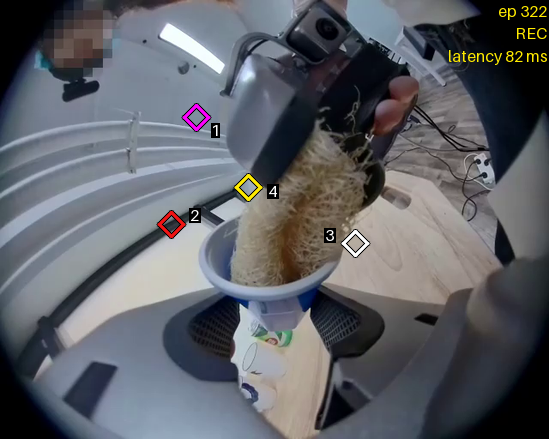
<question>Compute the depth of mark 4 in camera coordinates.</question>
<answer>7.1 ft</answer>
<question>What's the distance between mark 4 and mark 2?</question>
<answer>4.5 ft</answer>
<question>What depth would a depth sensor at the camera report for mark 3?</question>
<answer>1.0 ft</answer>
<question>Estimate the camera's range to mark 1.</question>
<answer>5.0 ft</answer>
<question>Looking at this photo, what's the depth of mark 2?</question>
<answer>3.5 ft</answer>
